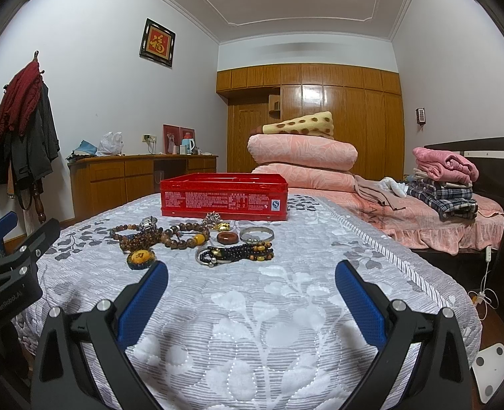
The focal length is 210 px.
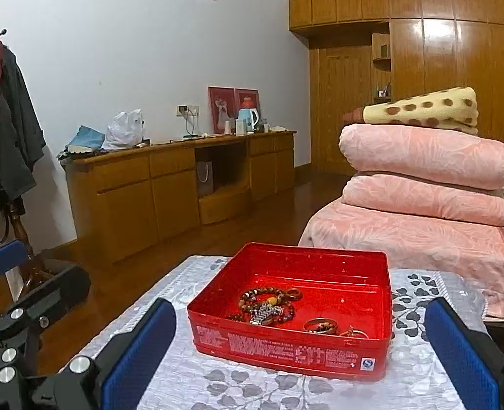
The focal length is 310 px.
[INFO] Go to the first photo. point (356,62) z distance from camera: 8.9 feet
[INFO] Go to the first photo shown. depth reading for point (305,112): 10.6 feet
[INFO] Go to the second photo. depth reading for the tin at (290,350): 1.0 feet
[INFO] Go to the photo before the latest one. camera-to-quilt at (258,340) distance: 0.3 feet
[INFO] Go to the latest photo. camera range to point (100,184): 5.0 feet
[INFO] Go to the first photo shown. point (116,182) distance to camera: 4.9 feet
